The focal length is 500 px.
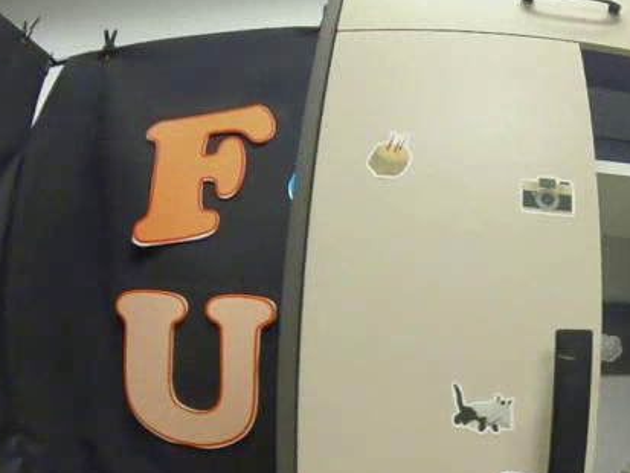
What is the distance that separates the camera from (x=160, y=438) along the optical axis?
826 millimetres

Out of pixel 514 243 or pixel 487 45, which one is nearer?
pixel 514 243

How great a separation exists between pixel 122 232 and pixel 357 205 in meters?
0.66

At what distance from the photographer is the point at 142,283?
2.940 feet

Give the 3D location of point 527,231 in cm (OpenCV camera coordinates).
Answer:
(17.4, -0.8, 37.6)

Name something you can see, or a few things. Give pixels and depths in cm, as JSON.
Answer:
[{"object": "shoe cabinet", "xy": [507, 330], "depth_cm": 35.7}]

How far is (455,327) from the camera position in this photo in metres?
0.37

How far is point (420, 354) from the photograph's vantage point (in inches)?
14.57

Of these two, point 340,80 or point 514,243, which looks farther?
point 340,80

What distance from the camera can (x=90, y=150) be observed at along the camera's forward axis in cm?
98.5

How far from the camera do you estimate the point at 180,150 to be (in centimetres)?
96.1

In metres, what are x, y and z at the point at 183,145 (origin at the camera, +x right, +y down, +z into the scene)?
(-0.272, -0.214, 0.964)

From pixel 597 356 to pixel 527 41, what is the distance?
14.11 inches

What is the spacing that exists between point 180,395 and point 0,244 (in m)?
0.50

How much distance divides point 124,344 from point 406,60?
75.4 cm

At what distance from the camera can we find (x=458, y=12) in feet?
1.53

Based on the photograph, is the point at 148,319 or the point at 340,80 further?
the point at 148,319

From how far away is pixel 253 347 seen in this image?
82.2 centimetres
